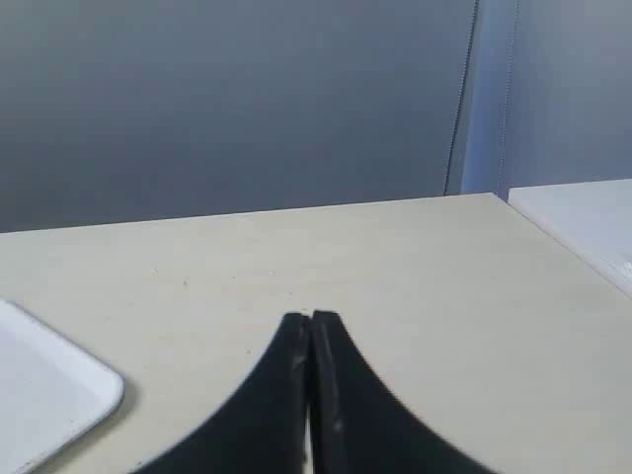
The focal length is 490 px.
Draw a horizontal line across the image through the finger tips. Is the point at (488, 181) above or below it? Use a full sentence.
The point at (488, 181) appears above the finger tips in the image.

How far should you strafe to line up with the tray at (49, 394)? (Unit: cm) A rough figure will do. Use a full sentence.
The off-center distance of the tray at (49, 394) from the gripper centerline is 21 cm to the left.

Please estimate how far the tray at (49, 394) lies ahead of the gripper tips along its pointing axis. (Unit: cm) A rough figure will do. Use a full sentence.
For the fingertips to be even with the tray at (49, 394), the arm must advance 22 cm.

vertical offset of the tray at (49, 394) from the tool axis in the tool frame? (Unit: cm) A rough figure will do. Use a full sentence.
In the wrist view, the vertical jog that puts the tool tip in line with the tray at (49, 394) is 20 cm down.

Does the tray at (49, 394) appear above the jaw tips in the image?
No.

